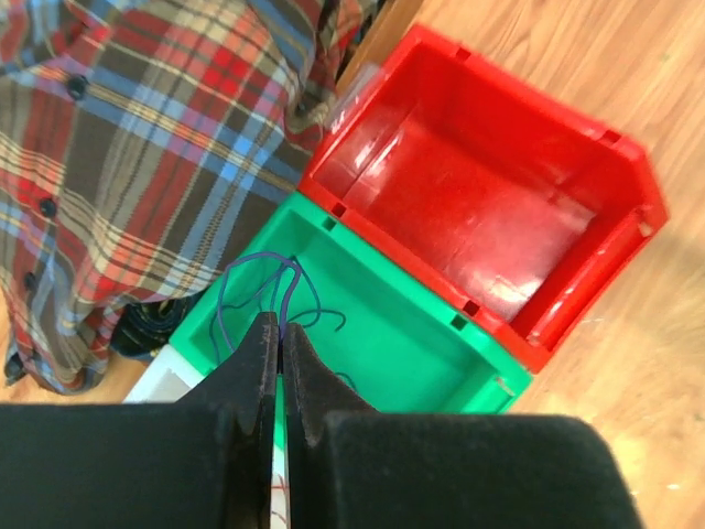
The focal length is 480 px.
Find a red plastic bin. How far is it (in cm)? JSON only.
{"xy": [494, 190], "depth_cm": 32.4}
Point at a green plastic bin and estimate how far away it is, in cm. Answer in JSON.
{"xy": [422, 364], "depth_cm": 32.4}
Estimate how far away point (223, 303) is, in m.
0.29
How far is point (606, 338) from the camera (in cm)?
29.9
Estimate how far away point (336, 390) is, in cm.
8.9
